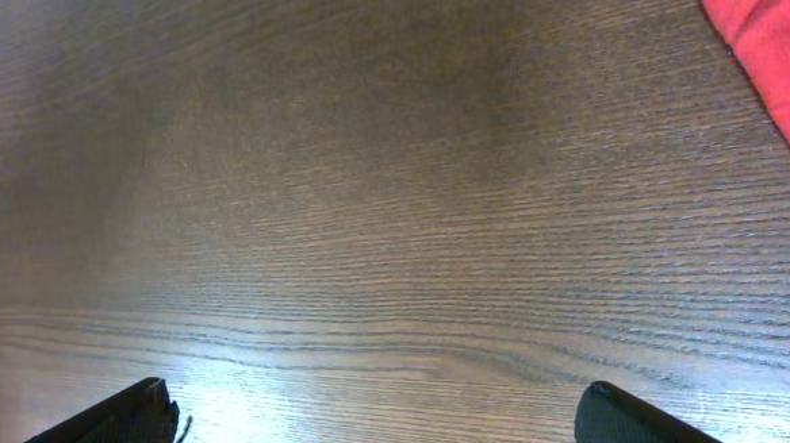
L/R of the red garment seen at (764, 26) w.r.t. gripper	Right.
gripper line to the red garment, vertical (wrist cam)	76 millimetres up.
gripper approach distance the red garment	78 millimetres.
